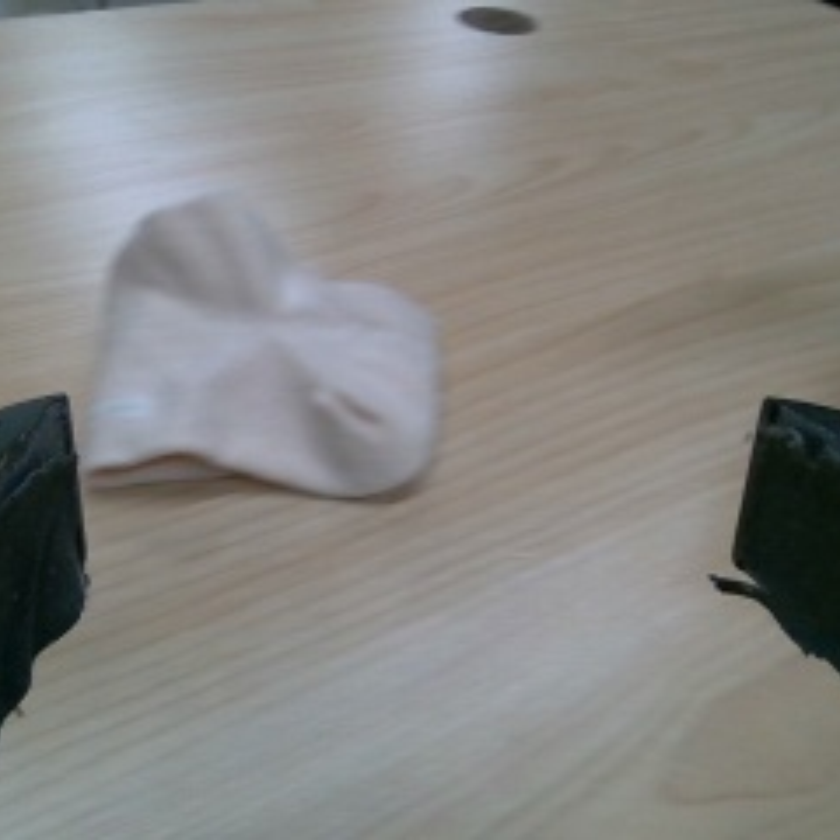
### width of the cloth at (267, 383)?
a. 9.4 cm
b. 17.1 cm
a. 9.4 cm

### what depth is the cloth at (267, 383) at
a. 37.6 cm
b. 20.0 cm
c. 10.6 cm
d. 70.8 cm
b. 20.0 cm

